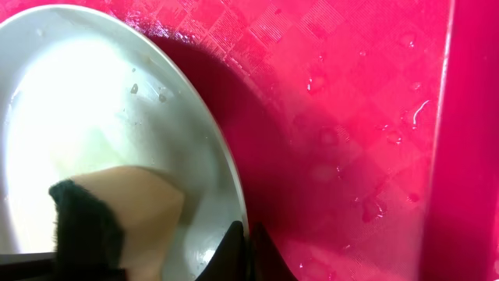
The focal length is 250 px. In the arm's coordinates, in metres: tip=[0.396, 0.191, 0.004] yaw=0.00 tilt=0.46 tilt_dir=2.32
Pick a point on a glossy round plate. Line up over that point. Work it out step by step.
Glossy round plate: at (103, 108)
Spot straight below the gripper: (255, 220)
Offset right in the image ≈ -0.077 m
Offset up in the image ≈ 0.046 m
Image right, in the arm's axes = (cos(yaw), sin(yaw)) = (cos(0.00), sin(0.00)) = (1.000, 0.000)
Image up, in the arm's axes = (-sin(yaw), cos(yaw)) = (0.000, 1.000)
Move = offset right × image right + offset up × image up = -0.077 × (1.000, 0.000) + 0.046 × (0.000, 1.000) = (-0.077, 0.046) m
Goal = tip + move = (0.396, 0.191) + (-0.077, 0.046) = (0.319, 0.237) m
Distance to move = √((-0.077)² + 0.046²) = 0.090 m
Lined up before the move (within 0.02 m)? 0.090 ≥ 0.02, so no
